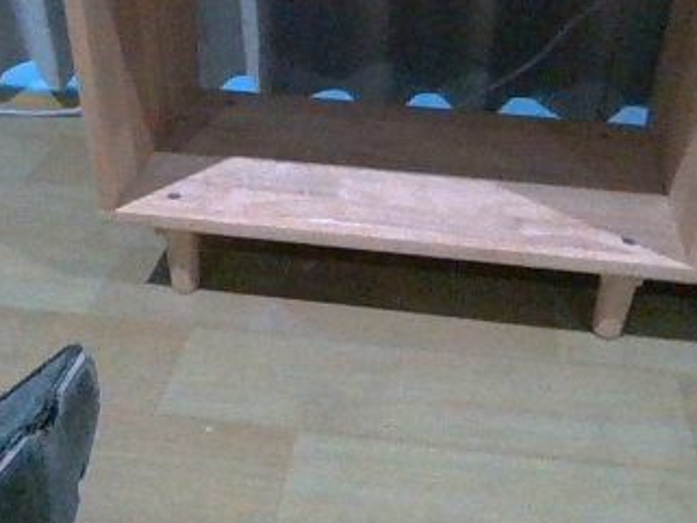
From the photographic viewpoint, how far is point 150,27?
2.839 ft

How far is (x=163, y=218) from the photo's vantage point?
0.83m

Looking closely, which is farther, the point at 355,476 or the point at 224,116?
the point at 224,116

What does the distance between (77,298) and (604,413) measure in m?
0.57

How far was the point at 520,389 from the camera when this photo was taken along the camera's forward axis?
87.1 cm

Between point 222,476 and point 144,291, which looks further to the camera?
point 144,291

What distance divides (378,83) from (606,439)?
495mm

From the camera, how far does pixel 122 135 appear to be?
2.766 ft

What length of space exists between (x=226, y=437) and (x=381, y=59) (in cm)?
48.7

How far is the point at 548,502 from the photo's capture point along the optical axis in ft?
2.50

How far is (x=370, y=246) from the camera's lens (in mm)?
823

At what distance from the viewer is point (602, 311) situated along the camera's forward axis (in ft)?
2.90

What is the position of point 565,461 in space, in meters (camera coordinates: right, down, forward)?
(0.197, 0.180, 0.797)

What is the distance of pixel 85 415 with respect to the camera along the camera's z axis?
0.10m

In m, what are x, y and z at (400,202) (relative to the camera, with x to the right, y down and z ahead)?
(0.052, -0.060, 0.867)

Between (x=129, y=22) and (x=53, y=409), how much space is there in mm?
793

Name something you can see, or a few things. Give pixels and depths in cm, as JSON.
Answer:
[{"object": "shelf", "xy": [417, 194], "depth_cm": 87.9}]
